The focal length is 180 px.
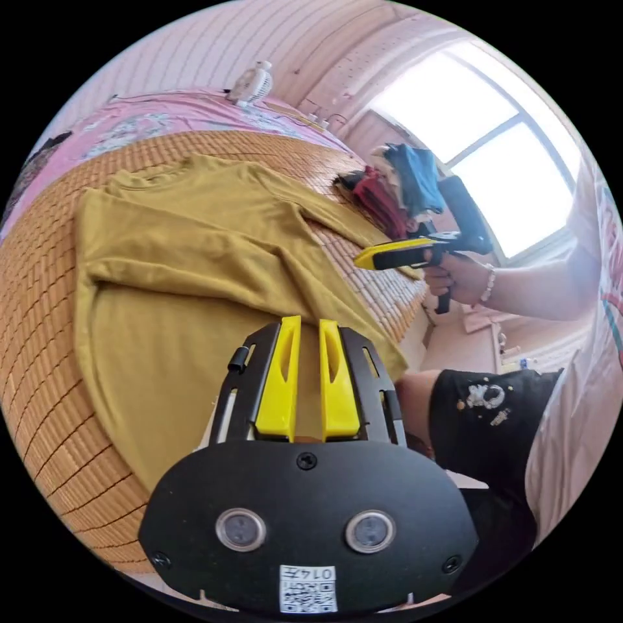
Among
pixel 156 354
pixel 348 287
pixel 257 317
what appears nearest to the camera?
pixel 156 354

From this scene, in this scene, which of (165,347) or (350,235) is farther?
(350,235)

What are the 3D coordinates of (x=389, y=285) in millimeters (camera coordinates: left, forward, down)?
(-211, 476, -93)

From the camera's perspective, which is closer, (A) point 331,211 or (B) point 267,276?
(B) point 267,276

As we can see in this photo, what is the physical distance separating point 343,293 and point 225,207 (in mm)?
278

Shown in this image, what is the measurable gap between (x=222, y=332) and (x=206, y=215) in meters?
0.206

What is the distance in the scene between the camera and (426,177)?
464 mm

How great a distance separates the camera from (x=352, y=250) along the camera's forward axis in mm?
428

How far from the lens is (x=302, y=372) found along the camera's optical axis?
0.842 ft

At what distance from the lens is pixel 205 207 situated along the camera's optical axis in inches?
9.86

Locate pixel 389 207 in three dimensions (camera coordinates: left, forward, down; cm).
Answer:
(-25.6, 51.7, -37.6)

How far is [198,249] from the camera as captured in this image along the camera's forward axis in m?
0.227

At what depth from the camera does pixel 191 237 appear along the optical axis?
0.225 metres

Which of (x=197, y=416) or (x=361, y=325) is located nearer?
(x=197, y=416)

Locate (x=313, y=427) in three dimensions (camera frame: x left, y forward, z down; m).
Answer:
(0.001, 0.236, 0.159)

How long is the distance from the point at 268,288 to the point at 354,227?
35.5cm

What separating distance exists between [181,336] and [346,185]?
0.639m

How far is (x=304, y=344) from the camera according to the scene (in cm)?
27.2

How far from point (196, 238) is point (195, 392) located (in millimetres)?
221

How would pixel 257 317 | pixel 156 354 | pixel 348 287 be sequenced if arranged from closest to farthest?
pixel 156 354, pixel 257 317, pixel 348 287

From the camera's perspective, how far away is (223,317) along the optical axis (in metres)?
0.223

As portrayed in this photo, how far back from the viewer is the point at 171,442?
0.139 m

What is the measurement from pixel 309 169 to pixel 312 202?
0.765 ft
